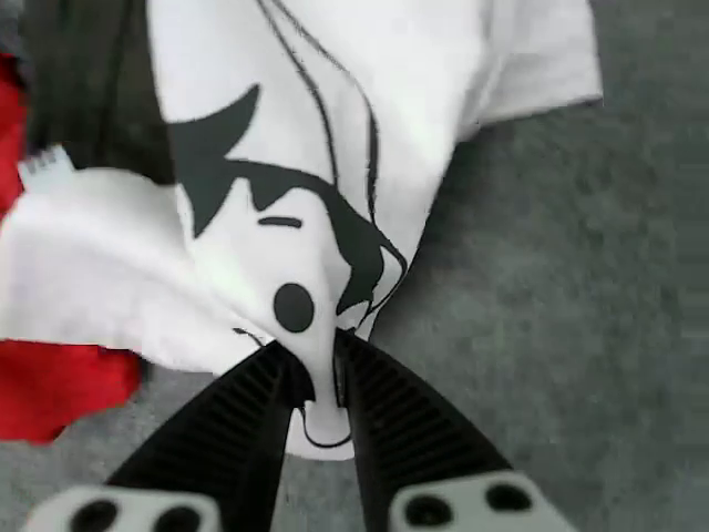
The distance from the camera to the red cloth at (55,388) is 20.2 cm.
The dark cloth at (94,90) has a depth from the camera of 19.1 cm.
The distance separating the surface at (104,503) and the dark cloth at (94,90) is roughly 16.6 cm.
